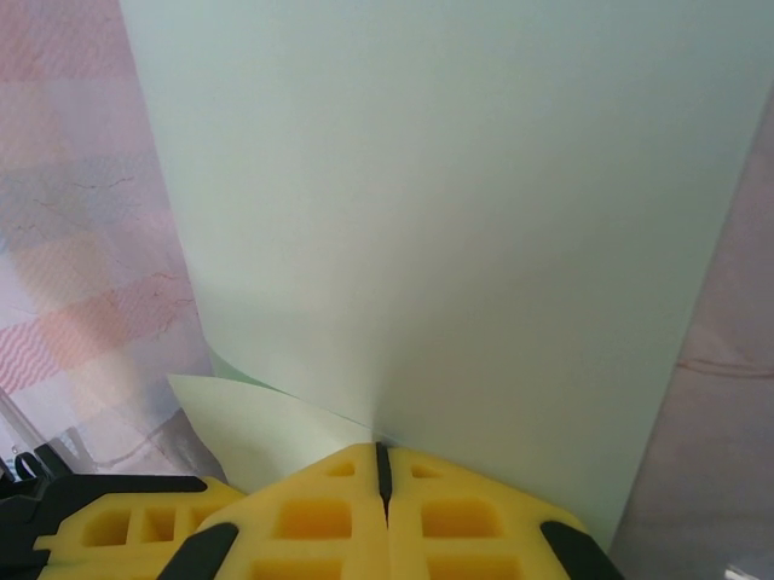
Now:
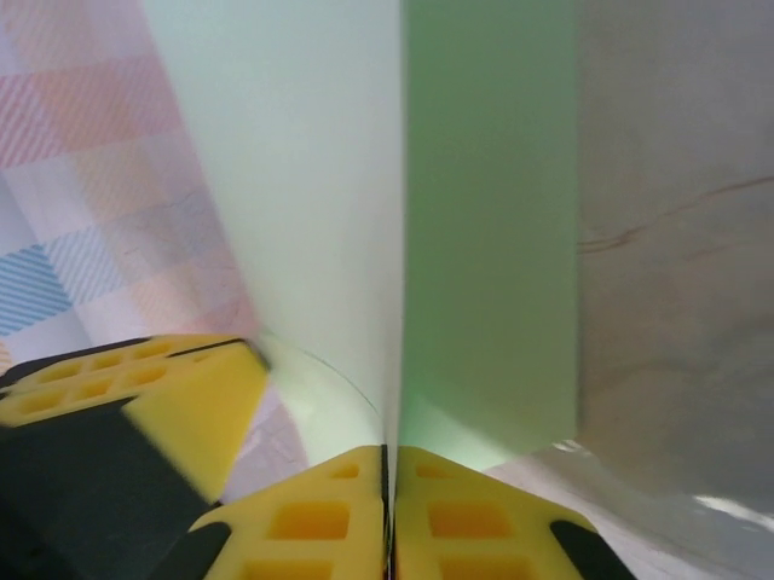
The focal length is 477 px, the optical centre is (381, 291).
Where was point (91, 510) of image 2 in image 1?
out of view
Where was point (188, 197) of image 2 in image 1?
[113, 180]
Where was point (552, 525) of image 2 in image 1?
on the gripper
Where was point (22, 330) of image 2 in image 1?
out of view
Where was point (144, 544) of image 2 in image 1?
out of view
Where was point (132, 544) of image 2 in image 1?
out of view
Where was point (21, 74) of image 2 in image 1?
out of view
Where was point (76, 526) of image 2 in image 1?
out of view
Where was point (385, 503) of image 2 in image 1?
on the gripper
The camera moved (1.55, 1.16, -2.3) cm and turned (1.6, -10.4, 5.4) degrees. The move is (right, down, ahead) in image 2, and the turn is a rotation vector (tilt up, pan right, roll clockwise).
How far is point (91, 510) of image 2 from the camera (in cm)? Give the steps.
Match in image 1: out of view, so can't triangulate
Estimated depth ~ 10.9 cm
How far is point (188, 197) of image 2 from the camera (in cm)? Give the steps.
Match in image 1: (113, 180)
Lens distortion: small
With the camera's turn undone = (113, 180) rotated by (-1.6, 10.4, -5.4) degrees = (211, 222)
Shift in y = 222 - 197 = 25 px
Pixels from centre = 222 - 291 = -69 px
Depth = (focal length * move down - pixels from centre * move ahead) / shift = (477 * 1.16 - (-69) * (-2.3)) / 25 = (553.32 - 158.7) / 25 = 394.62 / 25 = 15.8 cm
